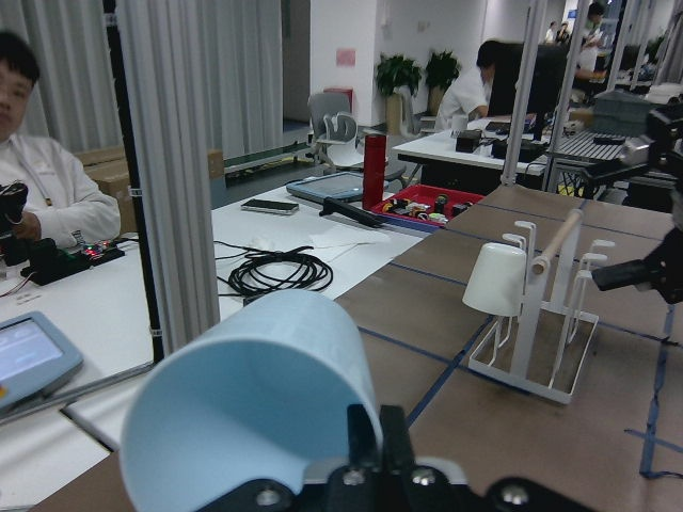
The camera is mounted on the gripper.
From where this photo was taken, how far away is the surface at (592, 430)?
Close to 56.3 centimeters.
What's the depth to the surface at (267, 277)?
Roughly 108.7 centimeters.
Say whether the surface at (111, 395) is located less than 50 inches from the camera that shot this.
Yes
